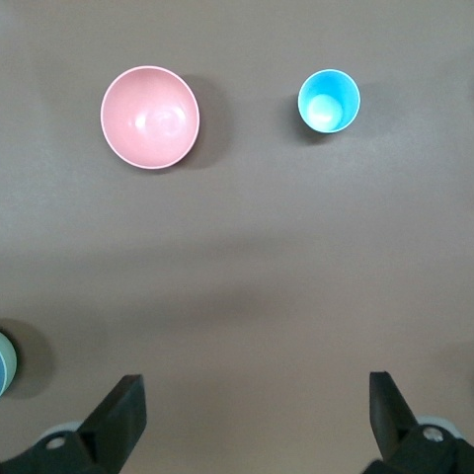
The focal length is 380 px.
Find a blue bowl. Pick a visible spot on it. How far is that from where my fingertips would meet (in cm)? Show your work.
Where the fingertips would meet: pixel (258, 377), depth ≈ 16.4 cm
Blue bowl: pixel (328, 94), depth ≈ 53.8 cm
Ahead = object depth − fingertip depth = 53.8 − 16.4 = 37.4 cm
Right of the fingertips ≈ 7.3 cm
Down from the fingertips ≈ -26.3 cm
Straight-line distance = √(ahead² + right² + down²) = √(37.4² + 7.3² + (-26.3)²) = 46.3 cm
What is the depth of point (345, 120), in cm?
52.6
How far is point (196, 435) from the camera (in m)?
0.630
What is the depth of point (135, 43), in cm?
54.8
